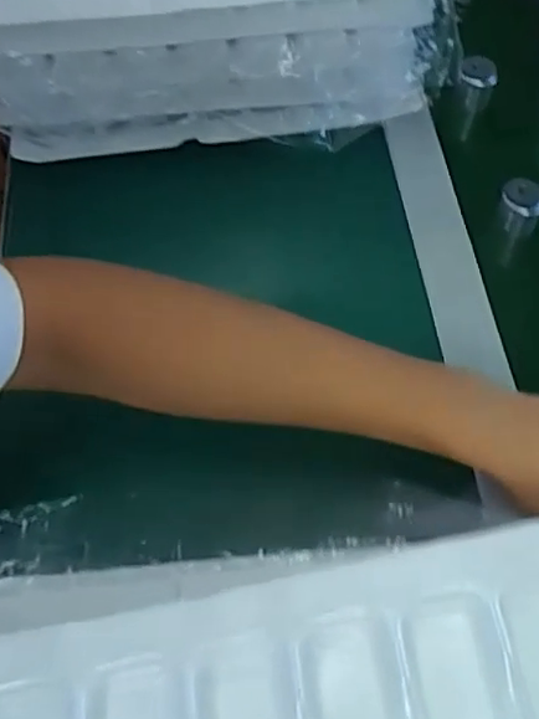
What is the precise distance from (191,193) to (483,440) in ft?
1.05

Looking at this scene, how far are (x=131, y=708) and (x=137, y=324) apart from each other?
168 millimetres

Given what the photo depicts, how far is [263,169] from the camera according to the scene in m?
0.58

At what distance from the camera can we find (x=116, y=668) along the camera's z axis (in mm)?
335

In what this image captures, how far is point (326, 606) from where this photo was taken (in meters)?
0.34

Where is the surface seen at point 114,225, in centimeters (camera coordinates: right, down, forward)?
(-12.5, -11.1, 60.5)

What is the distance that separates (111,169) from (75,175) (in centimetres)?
2.9

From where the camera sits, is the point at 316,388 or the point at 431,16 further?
the point at 431,16

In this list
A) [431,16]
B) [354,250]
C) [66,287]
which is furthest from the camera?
[354,250]

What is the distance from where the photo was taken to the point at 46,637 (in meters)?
0.34

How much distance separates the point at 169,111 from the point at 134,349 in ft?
0.77

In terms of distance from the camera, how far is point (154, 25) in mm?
473

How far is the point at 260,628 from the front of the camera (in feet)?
1.11

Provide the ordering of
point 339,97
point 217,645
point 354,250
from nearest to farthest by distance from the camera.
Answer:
point 217,645 → point 339,97 → point 354,250

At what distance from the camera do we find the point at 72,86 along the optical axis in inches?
20.24

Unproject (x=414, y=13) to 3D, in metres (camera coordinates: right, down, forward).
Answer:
(0.099, -0.239, 0.478)

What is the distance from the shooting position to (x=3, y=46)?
0.48m

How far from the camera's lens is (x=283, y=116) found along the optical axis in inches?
21.78

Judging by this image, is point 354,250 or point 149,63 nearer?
point 149,63

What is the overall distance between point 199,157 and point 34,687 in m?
0.38

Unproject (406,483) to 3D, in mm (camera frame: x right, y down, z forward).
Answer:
(85, 74, 463)

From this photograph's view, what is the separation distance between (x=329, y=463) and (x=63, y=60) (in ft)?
1.06

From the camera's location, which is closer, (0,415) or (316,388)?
(316,388)
